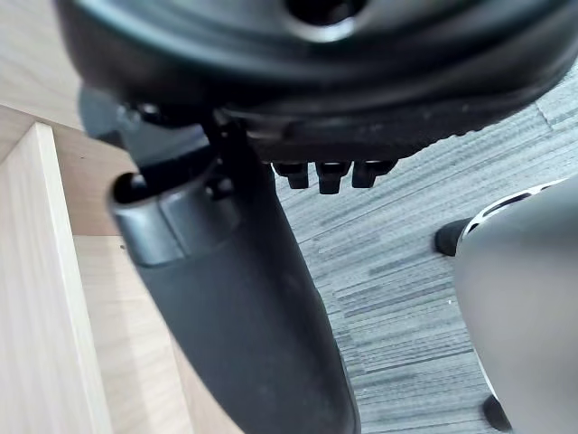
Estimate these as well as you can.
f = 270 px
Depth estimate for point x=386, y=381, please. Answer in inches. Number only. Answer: 22.6
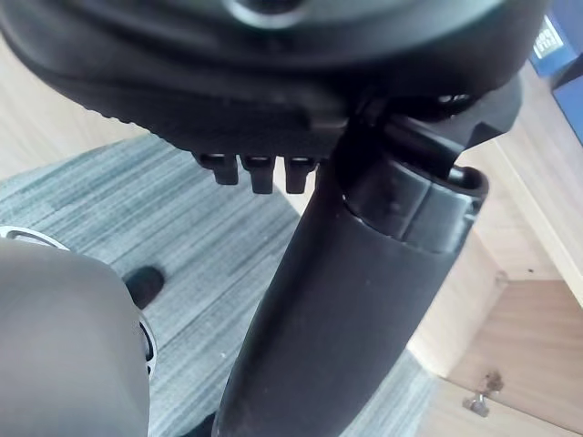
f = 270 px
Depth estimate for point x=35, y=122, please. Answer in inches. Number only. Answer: 14.4
